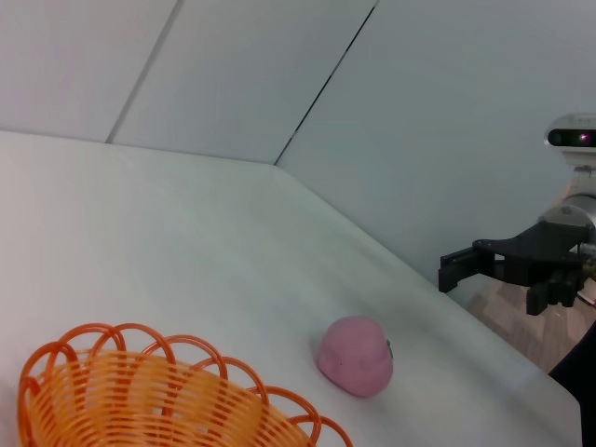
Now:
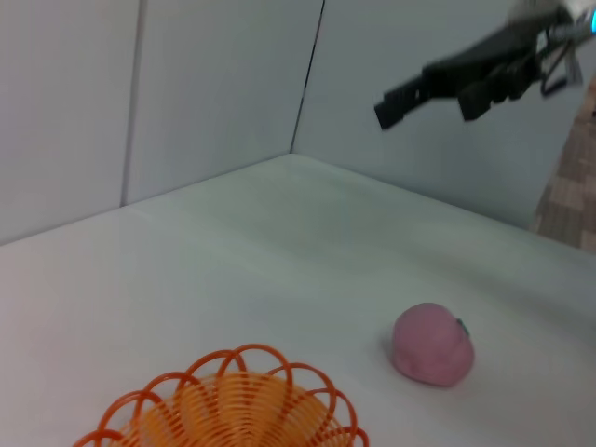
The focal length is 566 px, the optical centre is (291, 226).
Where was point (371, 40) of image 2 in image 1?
[382, 91]
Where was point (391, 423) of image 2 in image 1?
hidden
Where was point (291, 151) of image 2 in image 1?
[275, 163]
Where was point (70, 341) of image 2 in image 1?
[26, 231]
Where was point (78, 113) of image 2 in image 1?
[105, 39]
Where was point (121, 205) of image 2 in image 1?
[107, 142]
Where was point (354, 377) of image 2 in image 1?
[278, 360]
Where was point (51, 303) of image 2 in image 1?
[18, 194]
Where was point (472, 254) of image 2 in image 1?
[410, 307]
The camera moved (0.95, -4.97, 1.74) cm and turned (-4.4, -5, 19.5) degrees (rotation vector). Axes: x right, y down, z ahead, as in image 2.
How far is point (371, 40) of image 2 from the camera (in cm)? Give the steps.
In image 1: (382, 91)
Lens distortion: small
Without the rotation = (382, 91) rotated by (4.4, 5, -19.5) degrees = (375, 10)
Parallax in y = 10 - 40 = -30 px
Pixels from centre = 10 - 226 = -216 px
Depth = (focal length * move down - pixels from centre * move ahead) / parallax = (566 * (-4.97) - (-216) * 1.74) / (-30) = (-2813.02 - (-375.84)) / (-30) = -2437.18 / (-30) = 81.2 cm
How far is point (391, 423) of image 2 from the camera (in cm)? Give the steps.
In image 1: hidden, so can't triangulate
Depth ≈ 37.5 cm
